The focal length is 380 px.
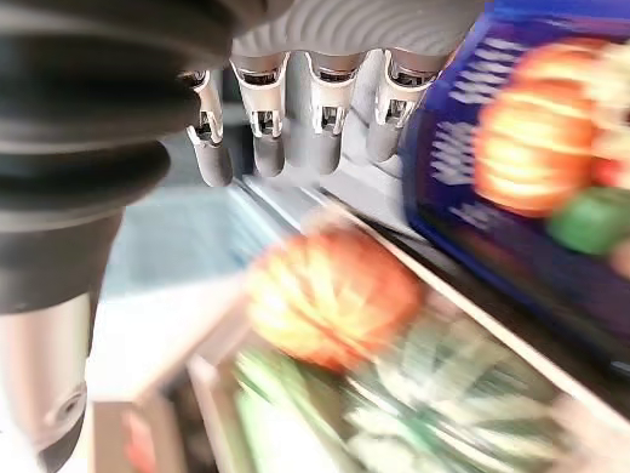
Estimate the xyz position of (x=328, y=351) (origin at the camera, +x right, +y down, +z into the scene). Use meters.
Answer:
(0.018, 0.152, 0.505)

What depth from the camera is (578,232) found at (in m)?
0.508

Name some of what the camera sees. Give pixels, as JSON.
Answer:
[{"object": "blue wall", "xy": [454, 159]}]

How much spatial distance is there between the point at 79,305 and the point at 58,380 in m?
0.014

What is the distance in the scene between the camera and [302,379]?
52.5 cm

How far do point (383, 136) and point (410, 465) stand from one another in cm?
35.5

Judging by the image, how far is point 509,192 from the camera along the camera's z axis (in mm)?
508

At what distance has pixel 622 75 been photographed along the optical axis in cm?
41.0

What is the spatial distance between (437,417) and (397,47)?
0.379 metres

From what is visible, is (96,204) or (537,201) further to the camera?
(537,201)

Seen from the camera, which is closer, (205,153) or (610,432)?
(205,153)

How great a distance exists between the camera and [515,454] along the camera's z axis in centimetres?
34.1

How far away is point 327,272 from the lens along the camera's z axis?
1.625 ft

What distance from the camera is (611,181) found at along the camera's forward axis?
486 millimetres

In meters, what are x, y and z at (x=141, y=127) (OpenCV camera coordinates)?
(-0.025, -0.015, 0.055)

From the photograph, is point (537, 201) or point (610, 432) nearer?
point (610, 432)

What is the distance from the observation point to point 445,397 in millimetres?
385

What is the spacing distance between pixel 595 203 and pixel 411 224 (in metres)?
0.227
